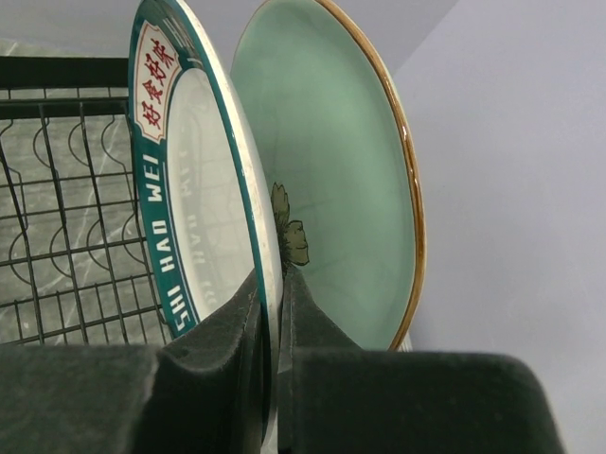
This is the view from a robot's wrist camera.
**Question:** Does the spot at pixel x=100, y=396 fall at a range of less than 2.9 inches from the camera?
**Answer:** Yes

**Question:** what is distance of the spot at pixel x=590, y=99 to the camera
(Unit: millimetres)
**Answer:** 400 millimetres

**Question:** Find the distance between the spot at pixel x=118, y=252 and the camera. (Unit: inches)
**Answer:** 18.2 inches

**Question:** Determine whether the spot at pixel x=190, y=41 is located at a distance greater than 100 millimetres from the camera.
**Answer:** Yes

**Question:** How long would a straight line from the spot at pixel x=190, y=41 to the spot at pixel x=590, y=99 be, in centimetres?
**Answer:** 41.4 centimetres

